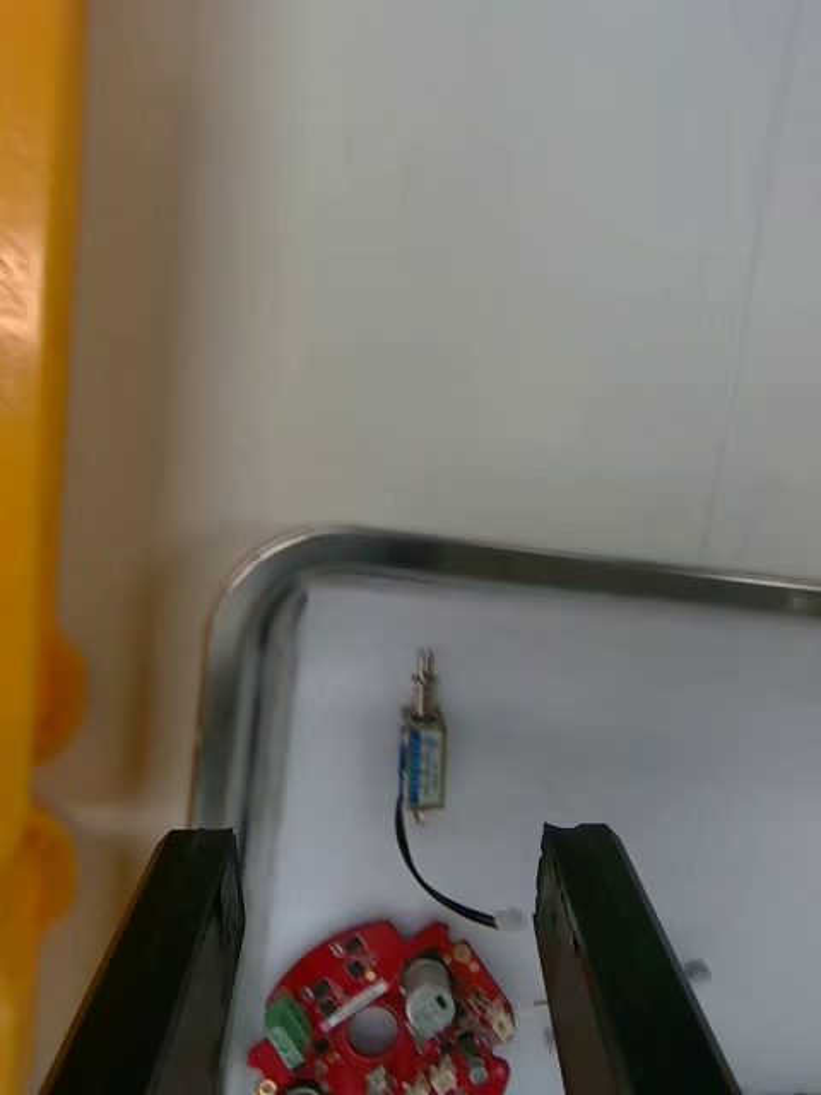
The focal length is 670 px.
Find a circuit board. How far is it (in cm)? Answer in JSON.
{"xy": [378, 1027], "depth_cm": 24.1}
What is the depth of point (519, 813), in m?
0.244
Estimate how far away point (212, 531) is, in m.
0.220
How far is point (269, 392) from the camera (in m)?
0.217
